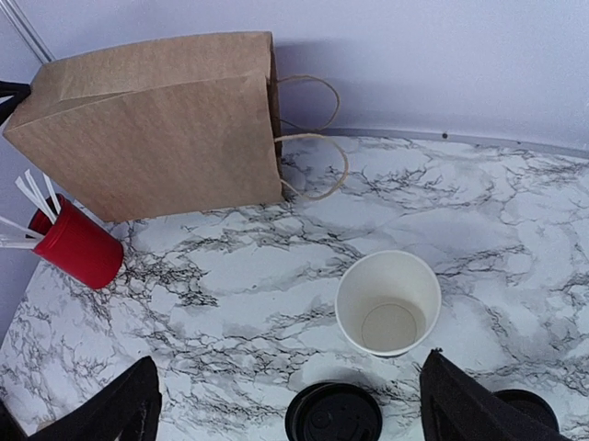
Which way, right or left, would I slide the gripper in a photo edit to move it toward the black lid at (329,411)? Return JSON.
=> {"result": "right"}
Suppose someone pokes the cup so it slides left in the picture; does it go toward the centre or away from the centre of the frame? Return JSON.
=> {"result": "toward the centre"}
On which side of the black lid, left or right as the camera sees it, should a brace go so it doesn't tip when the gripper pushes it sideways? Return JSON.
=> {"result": "right"}
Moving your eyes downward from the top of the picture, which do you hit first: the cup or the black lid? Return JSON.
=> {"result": "the cup"}
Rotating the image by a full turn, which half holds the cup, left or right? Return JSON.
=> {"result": "right"}
